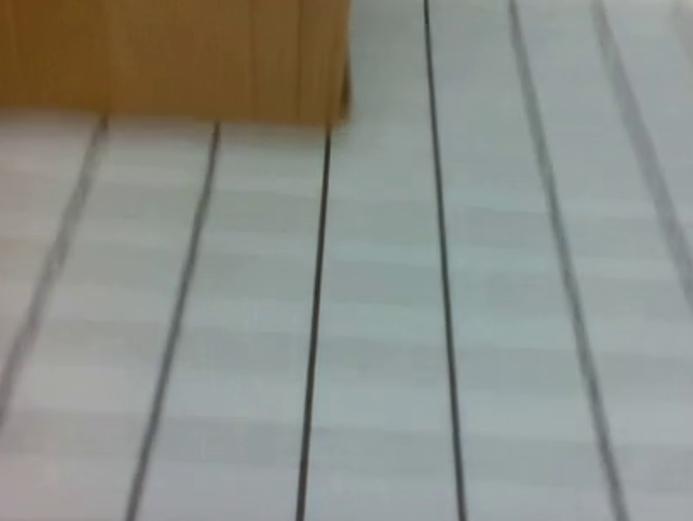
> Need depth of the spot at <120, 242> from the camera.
Around 38.9 centimeters.
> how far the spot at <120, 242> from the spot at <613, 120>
The distance is about 23.7 centimeters.
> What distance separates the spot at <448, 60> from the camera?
The spot at <448, 60> sits about 51.6 centimeters away.
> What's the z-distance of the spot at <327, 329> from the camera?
I'd estimate 35.9 centimeters.
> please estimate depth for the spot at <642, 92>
I'd estimate 50.5 centimeters.
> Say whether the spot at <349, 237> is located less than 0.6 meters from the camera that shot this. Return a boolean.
True
